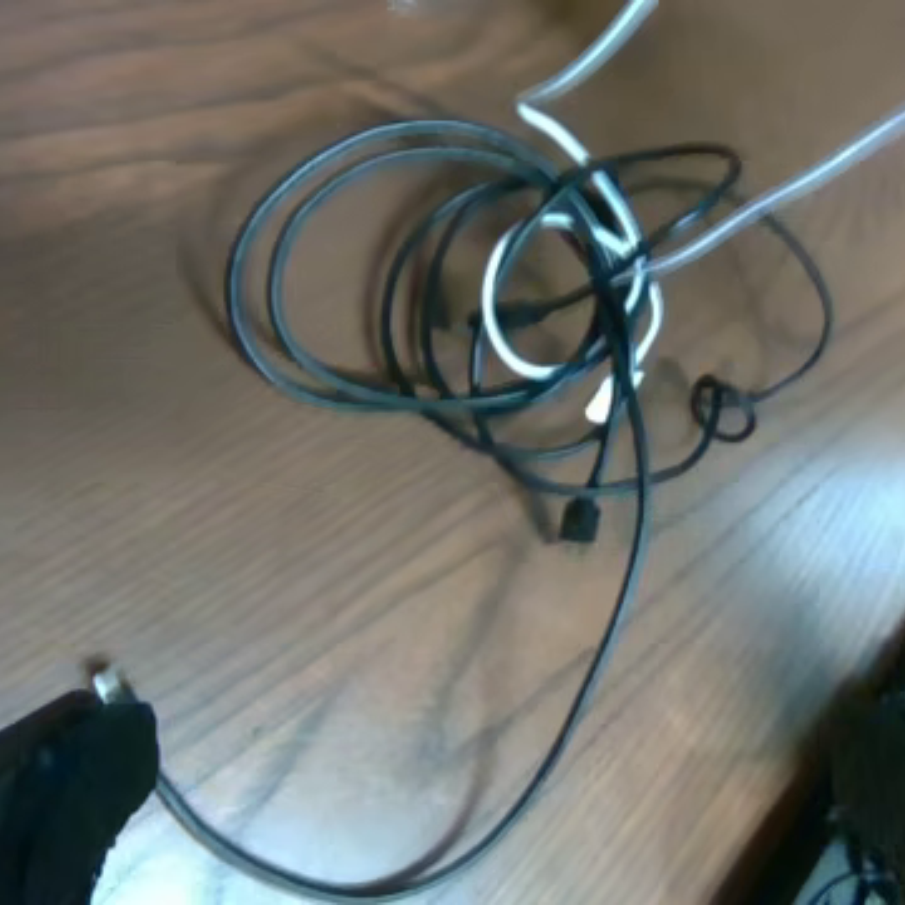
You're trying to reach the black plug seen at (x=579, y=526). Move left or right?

right

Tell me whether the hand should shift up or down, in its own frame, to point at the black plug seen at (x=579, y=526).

down

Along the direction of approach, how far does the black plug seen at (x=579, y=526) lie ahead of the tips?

24 cm

